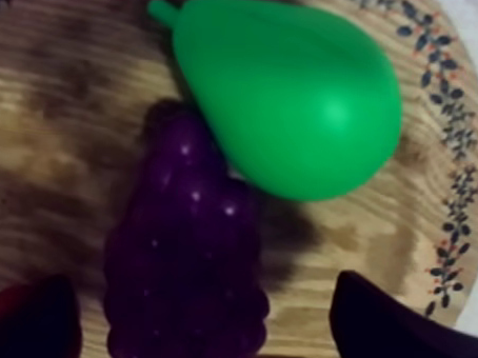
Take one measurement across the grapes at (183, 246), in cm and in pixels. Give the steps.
Real span ≈ 5.5 cm
Endpoints: (106, 246), (260, 246)
Span in the image = 260 - 106 = 154 px
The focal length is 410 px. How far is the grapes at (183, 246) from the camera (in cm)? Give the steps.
Distance = focal length × real span / span in the image = 410 × 5.5 / 154 = 14.6 cm
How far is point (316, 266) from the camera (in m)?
0.19
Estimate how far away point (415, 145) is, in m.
0.17
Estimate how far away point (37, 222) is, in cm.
17.9
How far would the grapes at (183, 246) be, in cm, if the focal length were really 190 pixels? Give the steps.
Distance = focal length × real span / span in the image = 190 × 5.5 / 154 = 6.8 cm
